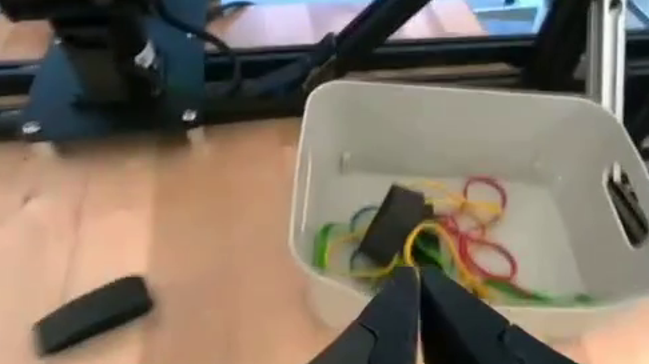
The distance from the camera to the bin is 30 cm.
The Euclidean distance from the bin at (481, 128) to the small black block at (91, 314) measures 27 cm.
